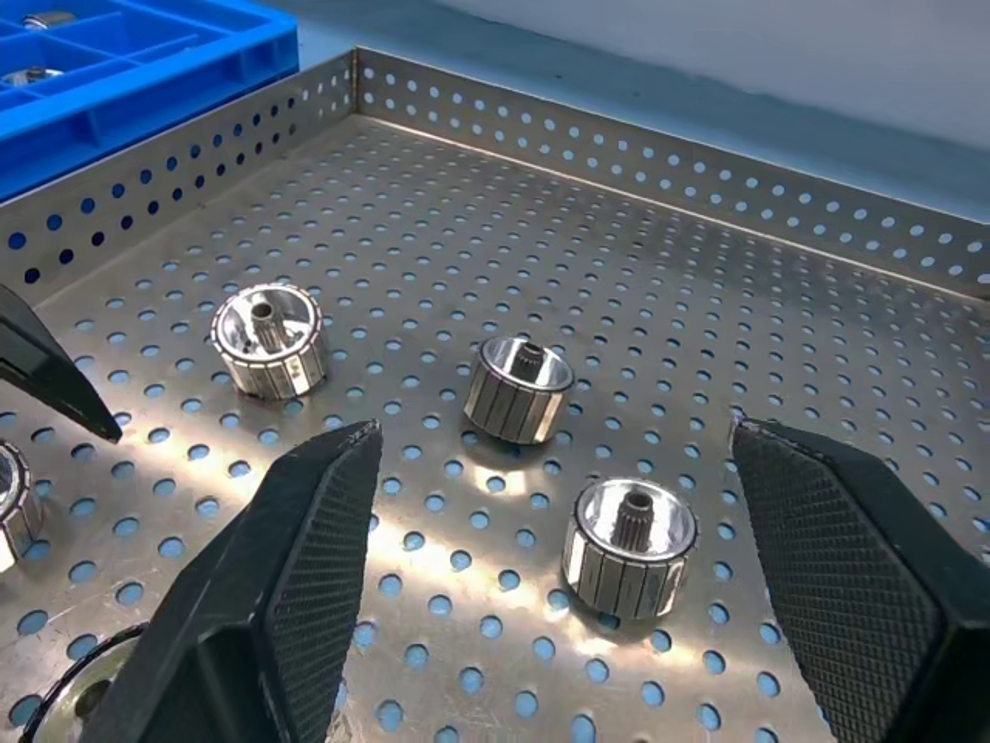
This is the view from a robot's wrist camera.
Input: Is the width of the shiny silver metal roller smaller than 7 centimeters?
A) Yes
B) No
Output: A) Yes
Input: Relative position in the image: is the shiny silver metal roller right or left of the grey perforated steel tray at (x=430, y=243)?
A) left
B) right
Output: A) left
